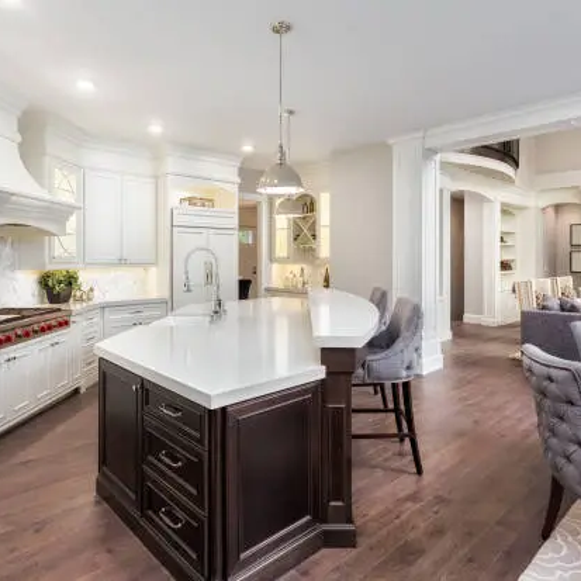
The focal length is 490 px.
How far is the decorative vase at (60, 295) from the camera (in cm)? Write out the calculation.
Edge pixels: (45, 294), (72, 292)
Actual span ≈ 27.7 cm
Span in the image = sqrt((72 - 45)^2 + (294 - 292)^2) = 27 px
Distance = focal length * actual span / span in the image = 490 * 27.7 / 27 = 502.7 cm
